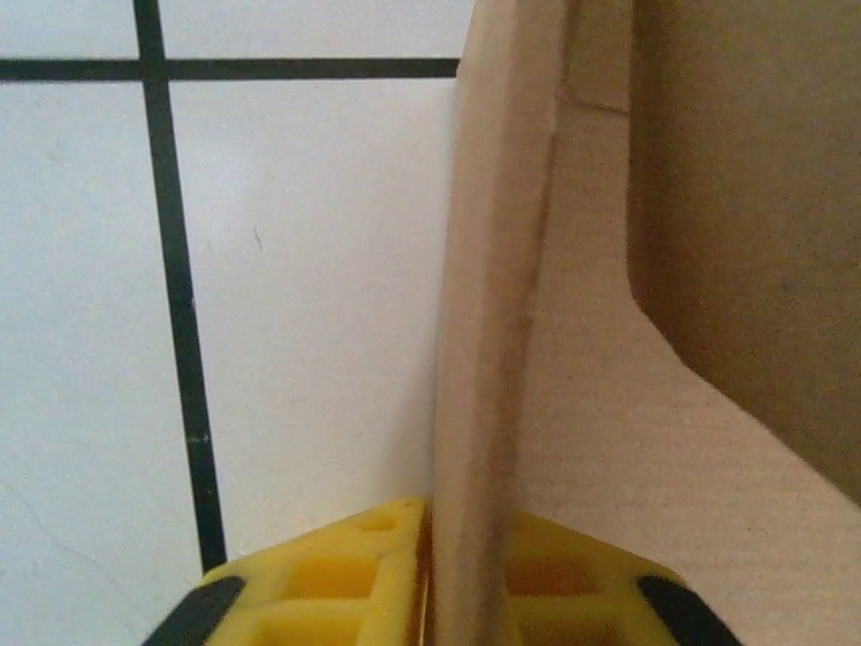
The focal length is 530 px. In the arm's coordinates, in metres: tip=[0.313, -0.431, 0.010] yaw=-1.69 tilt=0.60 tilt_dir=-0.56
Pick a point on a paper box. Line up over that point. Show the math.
Paper box: at (606, 459)
Spot straight below the gripper: (436, 519)
Error right in the picture: about 0.033 m
Error up in the picture: about 0.009 m
Picture right, in the arm's axes = (cos(yaw), sin(yaw)) = (cos(-1.69), sin(-1.69)) = (-0.119, -0.993)
Picture up, in the arm's axes = (-sin(yaw), cos(yaw)) = (0.993, -0.119)
Move = error right * picture right + error up * picture up = 0.033 * (-0.119, -0.993) + 0.009 * (0.993, -0.119) = (0.005, -0.034) m
New position = tip + move = (0.313, -0.431) + (0.005, -0.034) = (0.318, -0.465) m
Distance to move = sqrt(0.005^2 + (-0.034)^2) = 0.034 m
Lined up already (within 0.02 m)? 0.034 >= 0.02, so no
